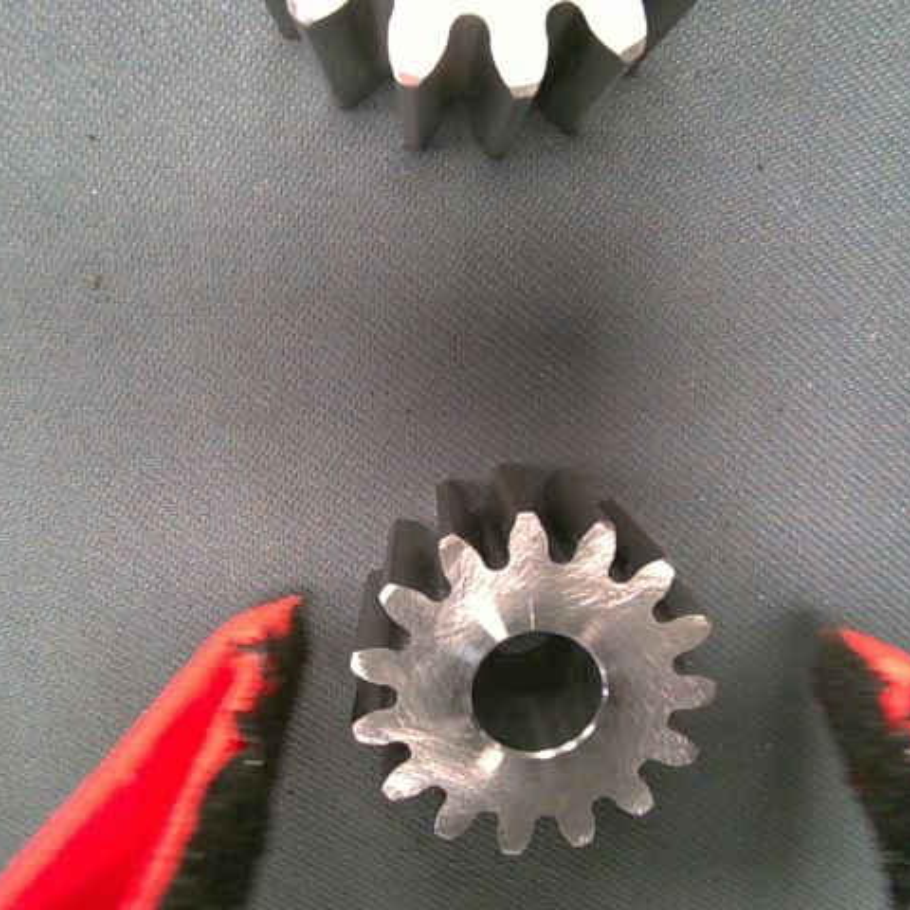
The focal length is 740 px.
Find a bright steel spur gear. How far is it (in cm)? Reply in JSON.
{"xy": [482, 719], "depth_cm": 8.4}
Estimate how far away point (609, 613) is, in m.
0.081
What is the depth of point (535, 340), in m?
0.099
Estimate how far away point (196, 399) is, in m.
0.096
